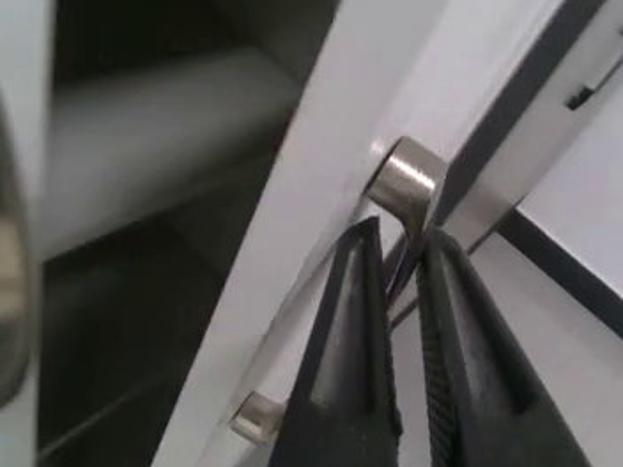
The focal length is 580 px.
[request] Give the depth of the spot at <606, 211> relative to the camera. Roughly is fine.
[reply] 108 centimeters.
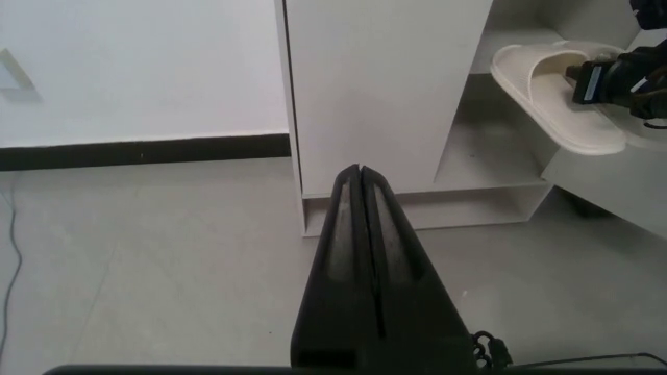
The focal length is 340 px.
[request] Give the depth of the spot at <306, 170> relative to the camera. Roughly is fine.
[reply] 50 centimeters.
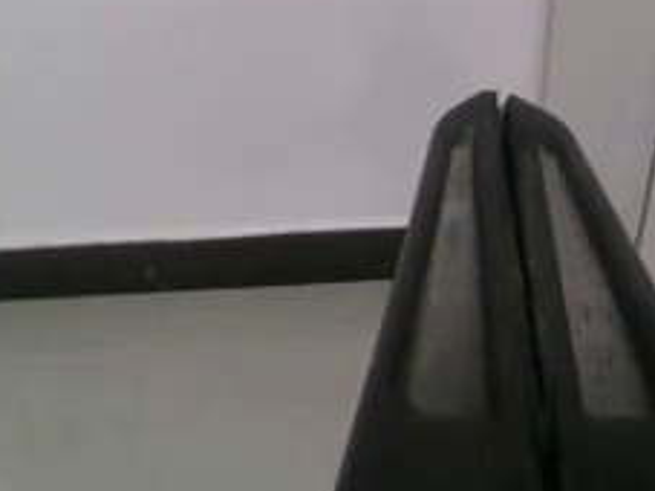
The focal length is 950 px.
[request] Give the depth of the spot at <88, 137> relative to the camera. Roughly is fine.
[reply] 76 centimeters.
